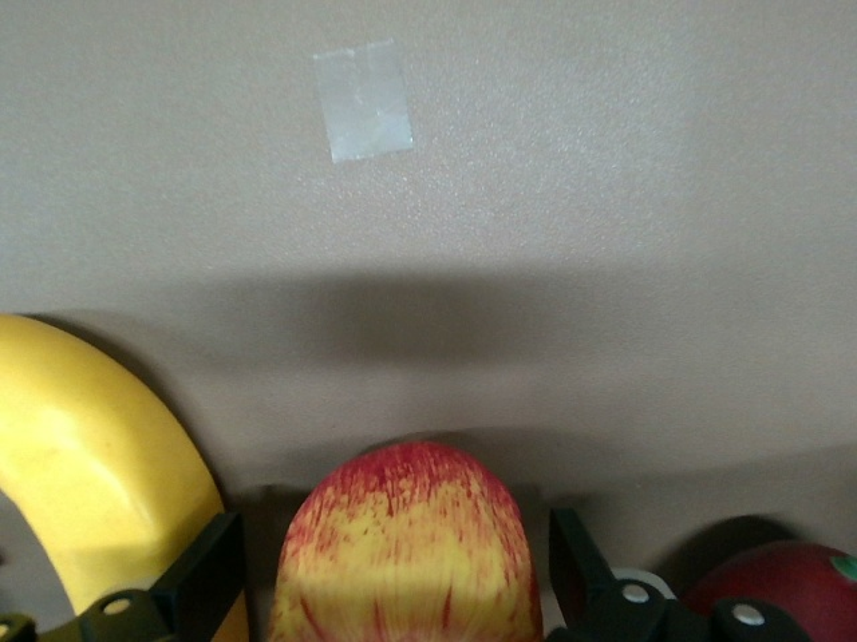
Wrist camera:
Right or left: which way to slide the gripper toward the long curved yellow banana at pixel x=109, y=480?
=> left
My fingers vs the apple at pixel x=406, y=549: how far apart, left to right, in meters? Digits only. Positive means left.
=> -0.005
How much up-down offset separates the long curved yellow banana at pixel x=109, y=480 from the TCP's approach line in the tool frame, in meters? Digits only. Count down as positive.
=> -0.027
